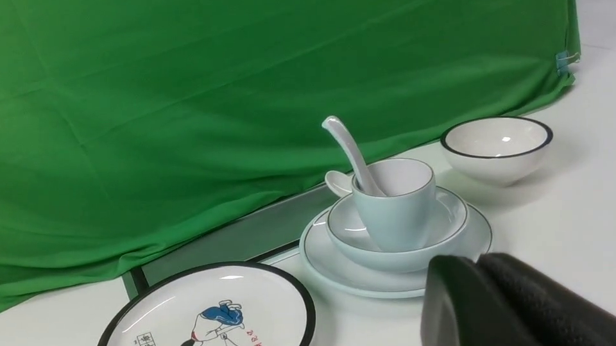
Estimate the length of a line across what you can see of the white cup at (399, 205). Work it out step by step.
Physical size ~ 6.7 cm
Edges: (355, 205), (434, 205)
Apparent size = 434 - 355 = 79 px
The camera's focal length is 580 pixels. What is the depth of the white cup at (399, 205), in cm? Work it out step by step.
Depth = focal length * physical size / apparent size = 580 * 6.7 / 79 = 49.2 cm
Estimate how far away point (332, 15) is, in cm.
68.2
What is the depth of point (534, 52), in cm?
80.1
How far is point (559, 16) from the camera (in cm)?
80.3
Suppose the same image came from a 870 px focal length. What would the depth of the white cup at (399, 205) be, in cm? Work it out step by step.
Depth = focal length * physical size / apparent size = 870 * 6.7 / 79 = 73.8 cm
